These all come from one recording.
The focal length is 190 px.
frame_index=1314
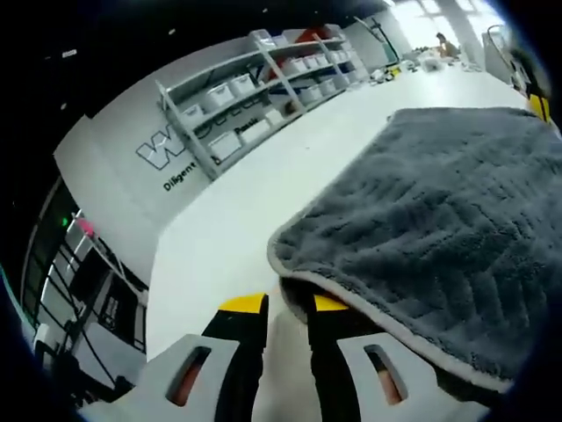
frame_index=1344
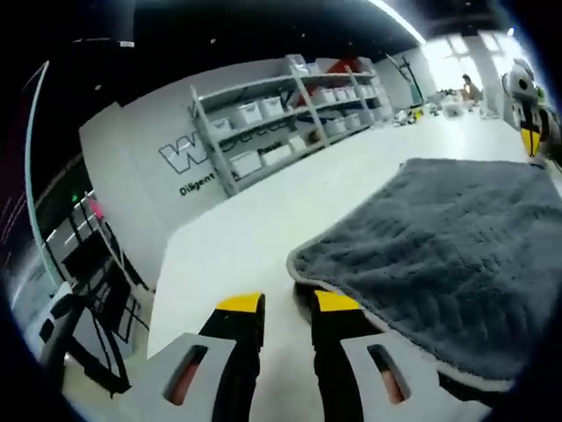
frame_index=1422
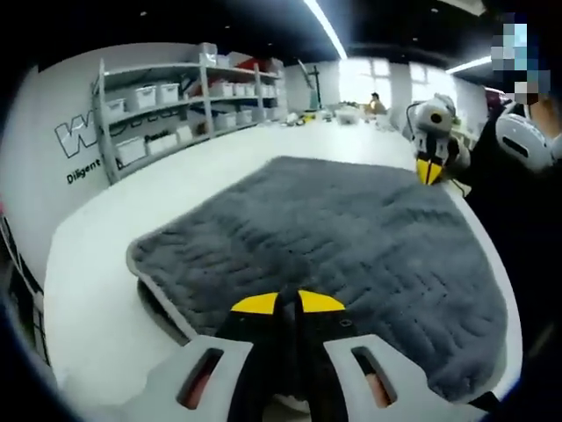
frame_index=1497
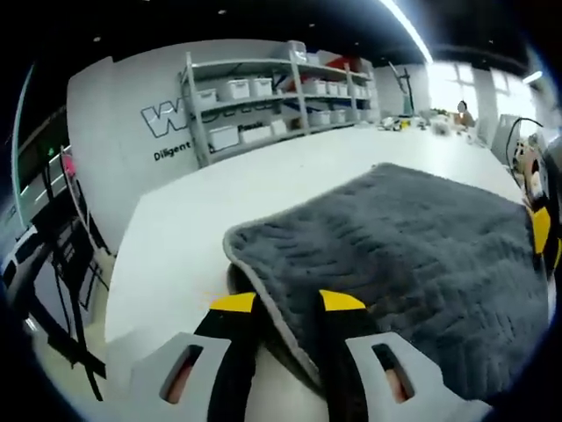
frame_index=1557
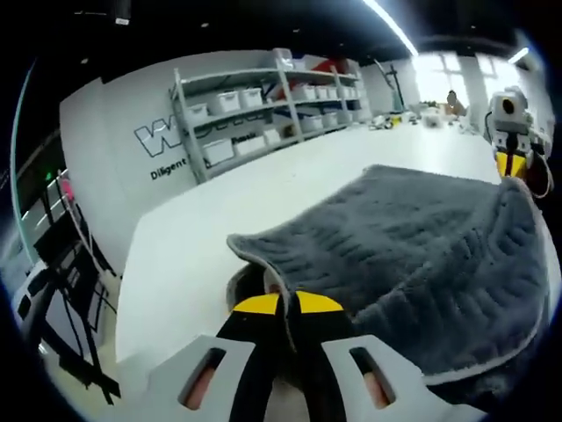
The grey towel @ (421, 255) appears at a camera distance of 12.6 cm.
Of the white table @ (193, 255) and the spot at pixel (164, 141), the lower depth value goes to the white table @ (193, 255).
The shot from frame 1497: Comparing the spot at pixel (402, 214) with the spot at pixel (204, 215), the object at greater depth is the spot at pixel (204, 215).
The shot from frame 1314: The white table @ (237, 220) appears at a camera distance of 32.0 cm.
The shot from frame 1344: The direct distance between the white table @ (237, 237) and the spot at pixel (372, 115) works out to 421.1 cm.
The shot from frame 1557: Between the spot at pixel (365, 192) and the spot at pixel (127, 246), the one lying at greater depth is the spot at pixel (127, 246).
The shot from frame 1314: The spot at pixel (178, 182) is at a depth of 217.1 cm.
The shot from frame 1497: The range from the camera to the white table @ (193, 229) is 28.5 cm.
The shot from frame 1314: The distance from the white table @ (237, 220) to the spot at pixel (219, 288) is 14.8 cm.
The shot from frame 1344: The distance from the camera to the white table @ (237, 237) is 39.5 cm.
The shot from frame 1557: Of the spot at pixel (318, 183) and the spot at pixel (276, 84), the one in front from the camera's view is the spot at pixel (318, 183).
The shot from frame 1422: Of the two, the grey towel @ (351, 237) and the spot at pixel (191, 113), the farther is the spot at pixel (191, 113).
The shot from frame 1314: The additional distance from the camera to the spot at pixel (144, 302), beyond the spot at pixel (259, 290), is 140.0 cm.
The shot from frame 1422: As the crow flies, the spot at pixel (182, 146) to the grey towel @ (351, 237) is 253.3 cm.
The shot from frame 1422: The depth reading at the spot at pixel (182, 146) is 208.0 cm.
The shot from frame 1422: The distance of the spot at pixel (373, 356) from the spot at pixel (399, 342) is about 4.5 cm.
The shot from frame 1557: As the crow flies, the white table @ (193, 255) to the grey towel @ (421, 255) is 30.3 cm.
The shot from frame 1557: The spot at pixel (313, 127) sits 295.9 cm from the camera.
